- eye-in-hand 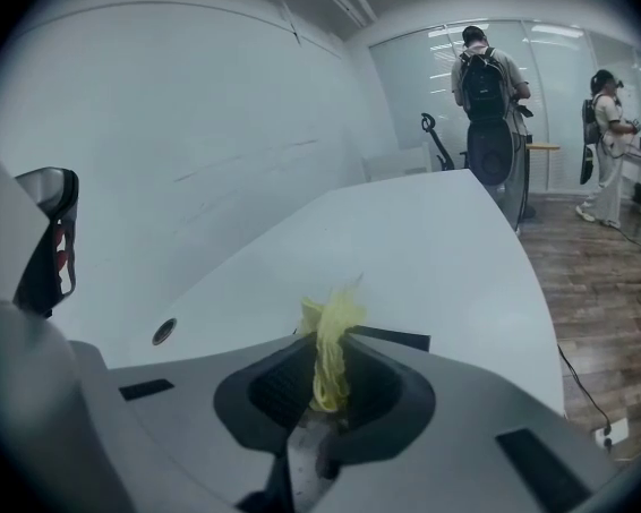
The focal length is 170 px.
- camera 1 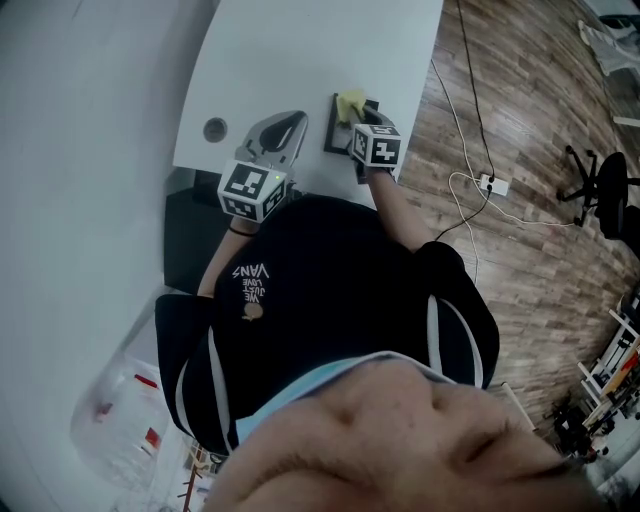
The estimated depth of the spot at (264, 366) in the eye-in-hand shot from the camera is 73 mm.
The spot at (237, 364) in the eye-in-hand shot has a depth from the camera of 73 mm.
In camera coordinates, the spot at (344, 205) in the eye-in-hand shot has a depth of 478 mm.
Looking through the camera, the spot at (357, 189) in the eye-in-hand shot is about 606 mm away.
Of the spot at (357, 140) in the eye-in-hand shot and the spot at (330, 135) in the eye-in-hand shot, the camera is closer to the spot at (330, 135) in the eye-in-hand shot.
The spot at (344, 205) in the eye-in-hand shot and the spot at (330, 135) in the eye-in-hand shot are 1043 mm apart.
